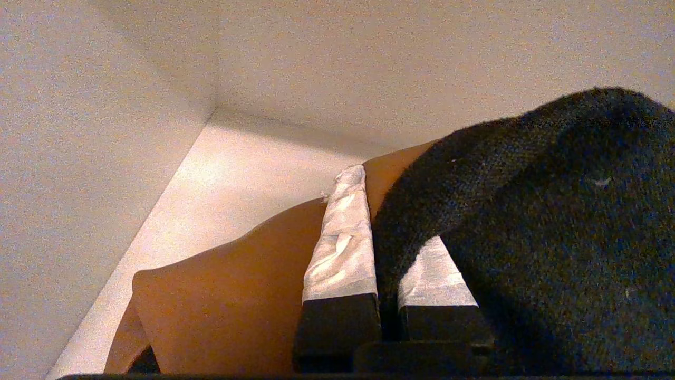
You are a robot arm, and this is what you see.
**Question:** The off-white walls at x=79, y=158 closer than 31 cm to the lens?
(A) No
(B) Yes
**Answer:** (B)

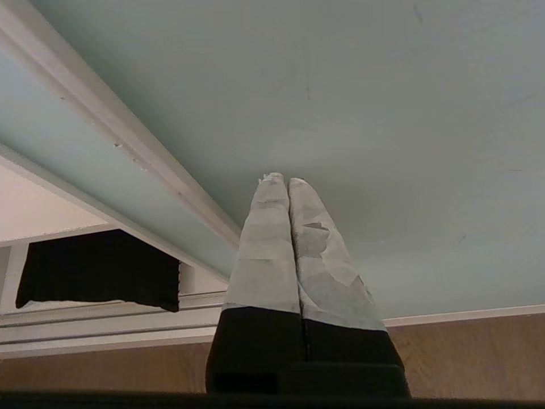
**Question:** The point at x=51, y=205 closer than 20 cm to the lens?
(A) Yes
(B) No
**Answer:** (B)

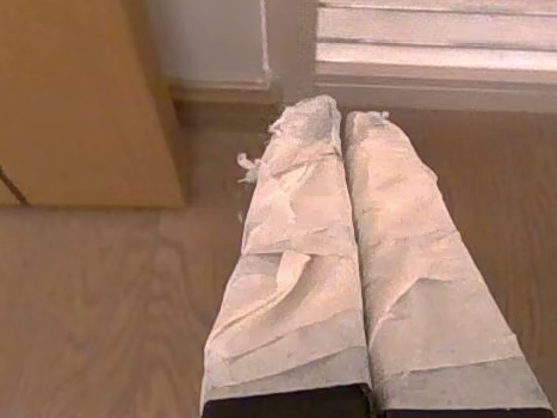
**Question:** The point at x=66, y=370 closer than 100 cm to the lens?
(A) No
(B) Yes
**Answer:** (B)

